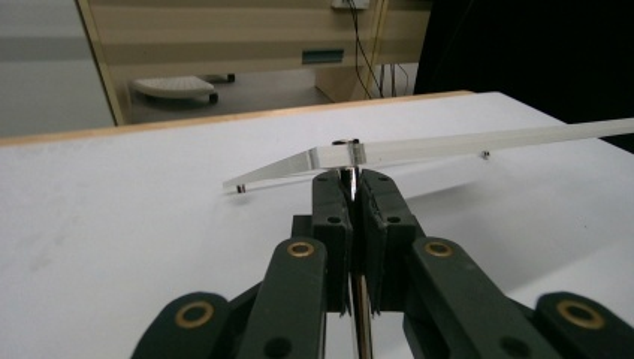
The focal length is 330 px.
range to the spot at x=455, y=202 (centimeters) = 32.4
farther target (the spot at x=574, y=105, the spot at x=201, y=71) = spot at x=201, y=71
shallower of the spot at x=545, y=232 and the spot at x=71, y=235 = spot at x=71, y=235
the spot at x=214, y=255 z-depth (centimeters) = 24.6
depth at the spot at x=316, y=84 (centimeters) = 209.6
